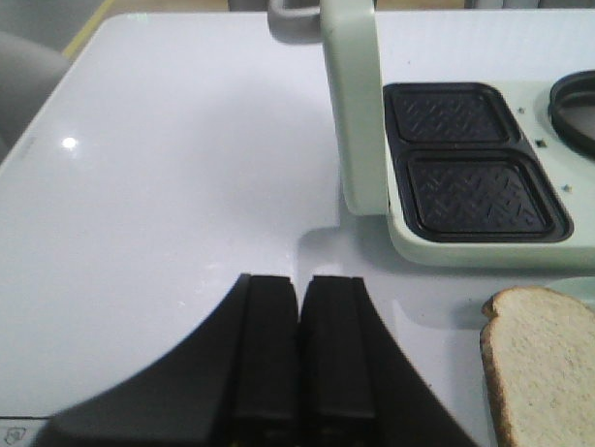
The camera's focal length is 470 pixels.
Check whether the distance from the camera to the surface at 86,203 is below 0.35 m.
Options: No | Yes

No

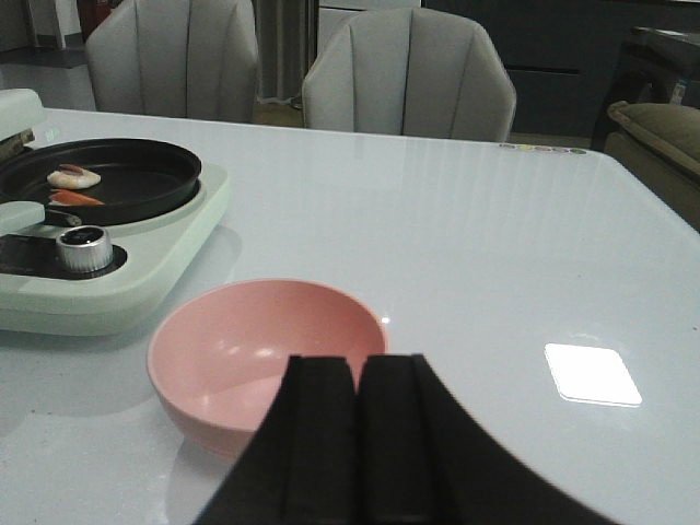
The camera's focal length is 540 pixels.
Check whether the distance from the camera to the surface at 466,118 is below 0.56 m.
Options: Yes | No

No

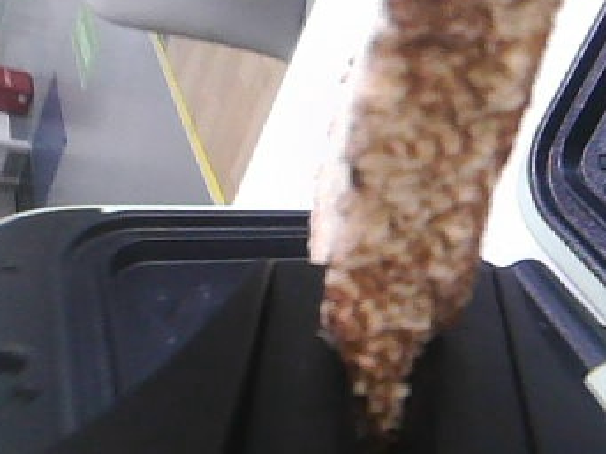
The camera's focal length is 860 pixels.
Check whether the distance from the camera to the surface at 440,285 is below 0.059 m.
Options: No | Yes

No

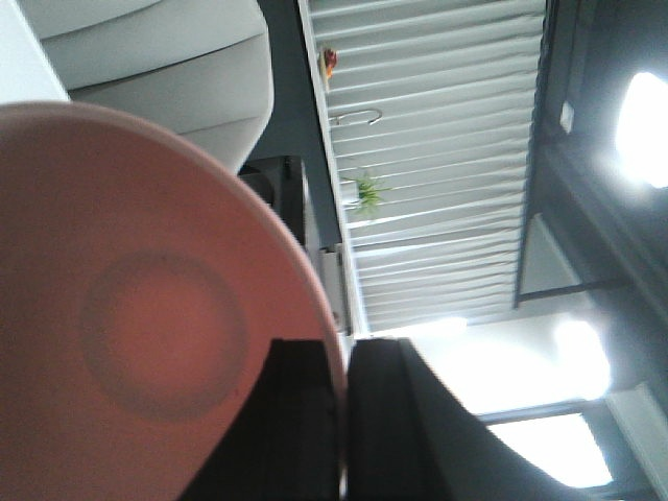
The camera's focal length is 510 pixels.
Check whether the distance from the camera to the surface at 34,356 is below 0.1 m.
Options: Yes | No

No

